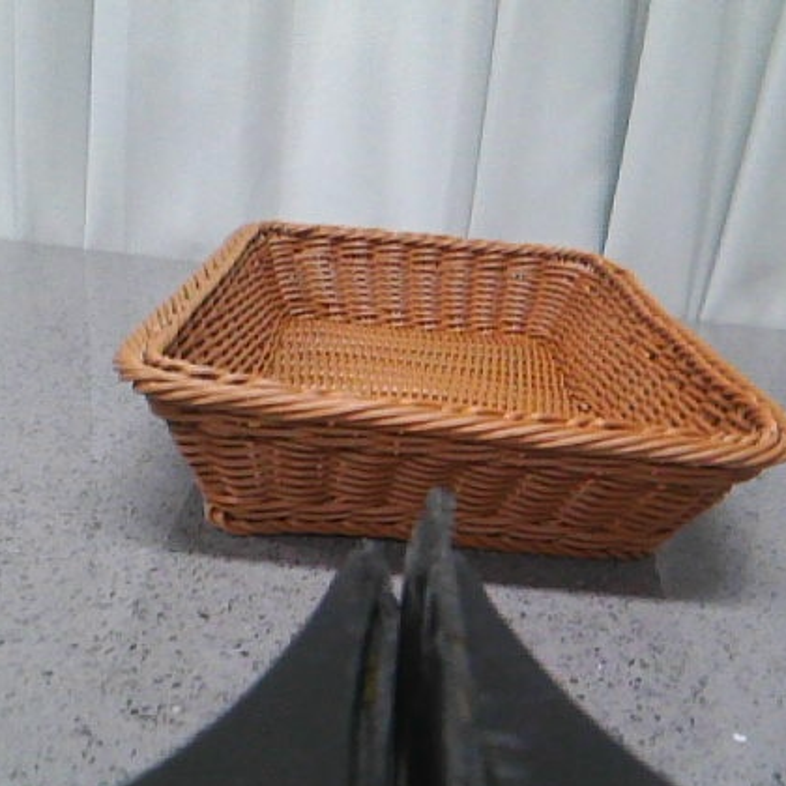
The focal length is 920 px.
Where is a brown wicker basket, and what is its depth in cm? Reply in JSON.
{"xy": [334, 373], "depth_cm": 50.9}
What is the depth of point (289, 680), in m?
0.080
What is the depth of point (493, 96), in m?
0.728
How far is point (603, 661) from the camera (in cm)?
29.6
